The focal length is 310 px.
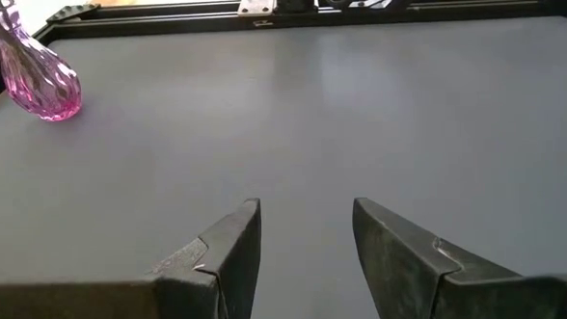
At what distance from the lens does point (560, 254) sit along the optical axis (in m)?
0.201

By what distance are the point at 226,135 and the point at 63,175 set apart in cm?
14.7

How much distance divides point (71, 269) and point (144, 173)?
89 millimetres

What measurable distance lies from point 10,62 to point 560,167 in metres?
0.483

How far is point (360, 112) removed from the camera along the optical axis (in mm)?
311

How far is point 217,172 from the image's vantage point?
0.866 ft

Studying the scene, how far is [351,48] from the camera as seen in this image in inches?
15.75

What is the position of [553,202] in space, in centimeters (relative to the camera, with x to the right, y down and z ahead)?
(19.6, 3.2, 22.9)

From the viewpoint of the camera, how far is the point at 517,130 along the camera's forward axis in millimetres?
283

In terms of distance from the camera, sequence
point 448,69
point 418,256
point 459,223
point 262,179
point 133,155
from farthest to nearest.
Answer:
point 448,69
point 133,155
point 262,179
point 459,223
point 418,256

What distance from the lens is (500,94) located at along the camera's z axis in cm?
32.0

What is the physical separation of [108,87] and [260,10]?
23.5 cm

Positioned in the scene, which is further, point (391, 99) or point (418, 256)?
point (391, 99)

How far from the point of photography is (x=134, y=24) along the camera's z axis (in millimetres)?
455

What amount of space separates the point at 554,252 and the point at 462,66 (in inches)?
9.02

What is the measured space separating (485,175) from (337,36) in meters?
0.269

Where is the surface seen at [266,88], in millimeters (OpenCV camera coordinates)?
(-19, -80, 349)

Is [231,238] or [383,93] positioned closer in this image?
[231,238]

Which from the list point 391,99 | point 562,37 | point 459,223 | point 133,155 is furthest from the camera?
point 562,37

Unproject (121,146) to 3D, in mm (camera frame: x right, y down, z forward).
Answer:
(-155, -13, 293)

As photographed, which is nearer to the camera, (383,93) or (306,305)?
(306,305)

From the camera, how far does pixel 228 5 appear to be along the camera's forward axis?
1.591 feet

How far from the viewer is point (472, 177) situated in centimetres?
24.8
